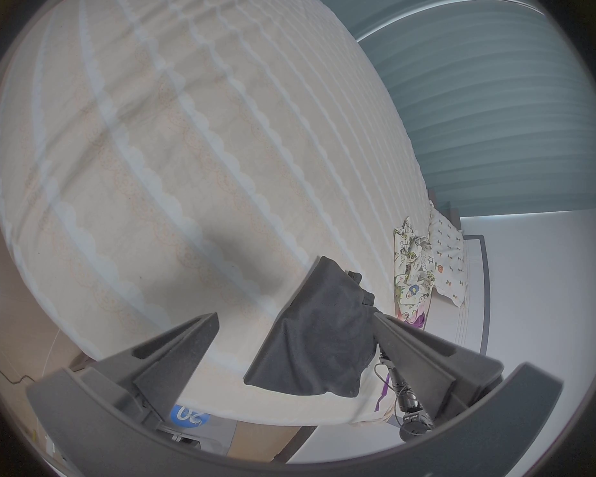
<question>Checking: how far is the point at column 170, row 253 from my camera right now? Answer in a sentence.</question>
<answer>That's 12 cm.</answer>
<question>How much depth separates the point at column 190, row 277 from the point at column 312, row 307? Tell me briefly.</question>
<answer>Close to 8 cm.</answer>
<question>How far is the point at column 222, row 123 from where the picture was taken? Answer in a sentence.</question>
<answer>The depth is 15 cm.</answer>
<question>camera to the point at column 298, row 203 distance pls
Tell me briefly.</question>
<answer>Maybe 22 cm.</answer>
<question>What's the camera depth reading for the point at column 160, row 276? Tell me briefly.</question>
<answer>Close to 11 cm.</answer>
